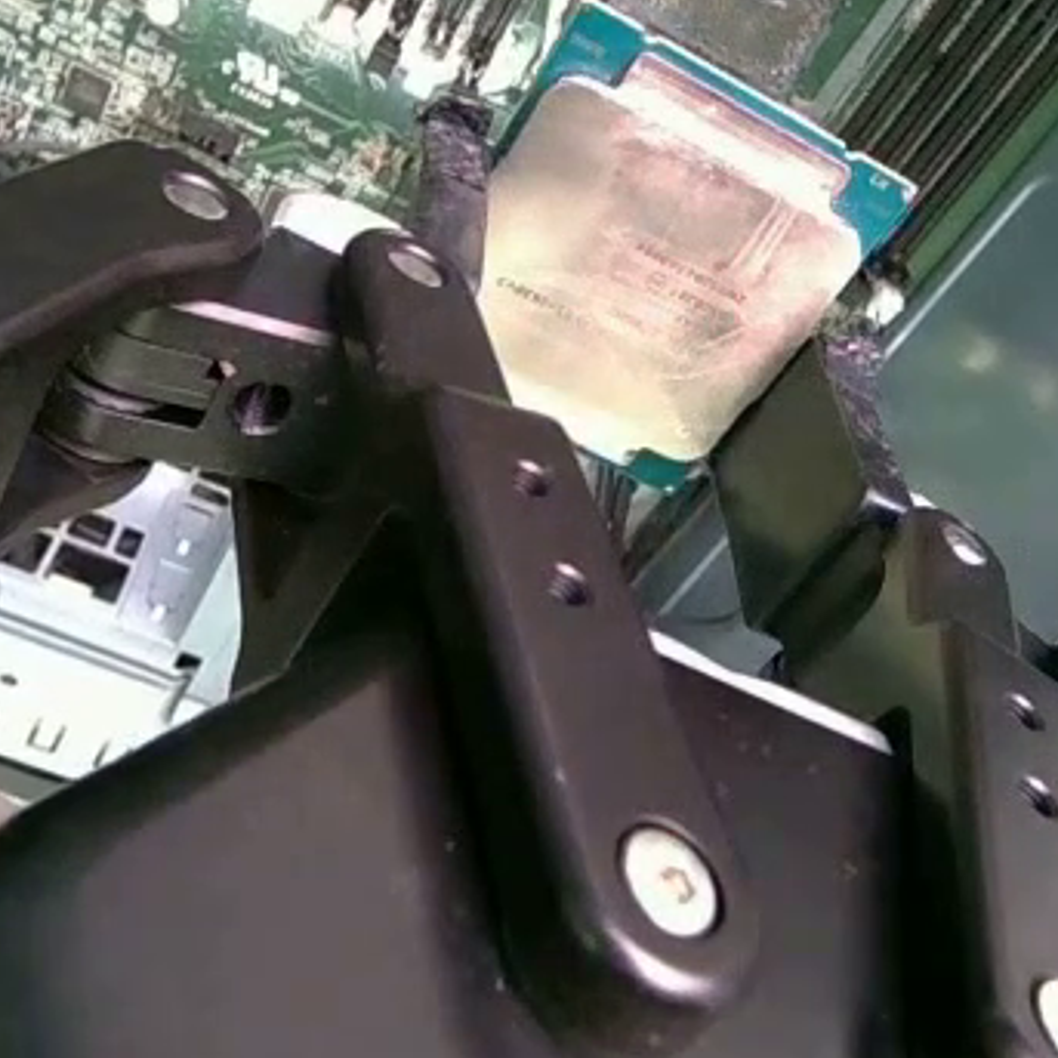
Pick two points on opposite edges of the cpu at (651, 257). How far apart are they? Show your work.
Physical span ≈ 4.2 cm
Opposite edges: (497, 165), (798, 345)
Span in pixels = √((798 - 497)² + (345 - 165)²) = 351 px
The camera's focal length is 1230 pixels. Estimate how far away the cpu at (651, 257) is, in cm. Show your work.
Depth = focal length × physical span / span in pixels = 1230 × 4.2 / 351 = 14.7 cm
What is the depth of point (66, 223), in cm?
9.2
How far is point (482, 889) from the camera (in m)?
0.07
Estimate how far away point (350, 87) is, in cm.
31.1
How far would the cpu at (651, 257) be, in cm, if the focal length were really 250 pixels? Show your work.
Depth = focal length × physical span / span in pixels = 250 × 4.2 / 351 = 3.0 cm
